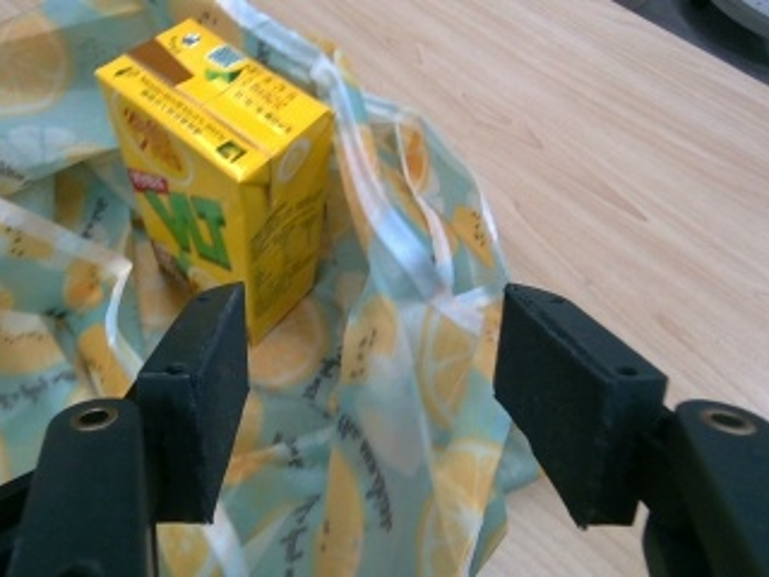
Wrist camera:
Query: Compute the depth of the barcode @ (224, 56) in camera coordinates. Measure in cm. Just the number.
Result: 16.0
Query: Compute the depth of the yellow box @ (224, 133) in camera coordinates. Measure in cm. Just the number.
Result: 14.5
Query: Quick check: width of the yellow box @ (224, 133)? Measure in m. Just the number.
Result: 0.097
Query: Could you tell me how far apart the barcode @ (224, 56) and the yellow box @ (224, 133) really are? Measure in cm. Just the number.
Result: 3.2
